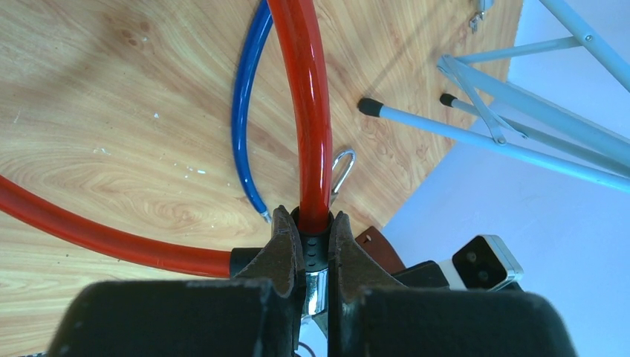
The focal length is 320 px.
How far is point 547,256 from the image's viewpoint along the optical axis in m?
0.697

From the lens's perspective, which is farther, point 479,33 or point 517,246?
point 517,246

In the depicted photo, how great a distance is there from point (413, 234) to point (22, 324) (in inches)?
28.98

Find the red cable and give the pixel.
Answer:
(309, 111)

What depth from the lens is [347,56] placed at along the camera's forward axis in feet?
1.035

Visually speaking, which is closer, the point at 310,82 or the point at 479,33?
the point at 310,82

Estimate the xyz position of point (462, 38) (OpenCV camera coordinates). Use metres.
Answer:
(0.205, -0.207, 0.462)

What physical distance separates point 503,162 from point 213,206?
72.5cm

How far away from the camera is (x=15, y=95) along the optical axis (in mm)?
162

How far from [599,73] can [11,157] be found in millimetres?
823

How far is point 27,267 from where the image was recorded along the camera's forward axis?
222 millimetres

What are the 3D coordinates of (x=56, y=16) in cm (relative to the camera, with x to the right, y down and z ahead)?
(-12.8, -8.0, 15.4)

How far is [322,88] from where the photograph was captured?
0.324ft

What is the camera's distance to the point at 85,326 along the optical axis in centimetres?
3.2

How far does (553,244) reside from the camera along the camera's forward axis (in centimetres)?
69.8

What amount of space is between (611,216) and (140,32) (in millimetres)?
884

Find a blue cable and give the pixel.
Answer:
(239, 126)

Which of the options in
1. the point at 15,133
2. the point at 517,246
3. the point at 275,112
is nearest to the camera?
the point at 15,133

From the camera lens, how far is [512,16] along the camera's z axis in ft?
1.780
